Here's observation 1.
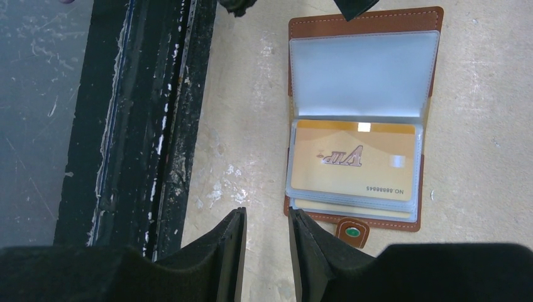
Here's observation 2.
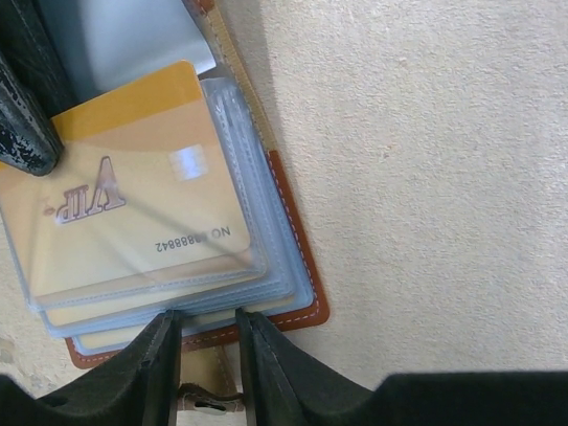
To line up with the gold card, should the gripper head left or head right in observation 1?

right

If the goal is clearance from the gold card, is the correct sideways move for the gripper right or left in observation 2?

right

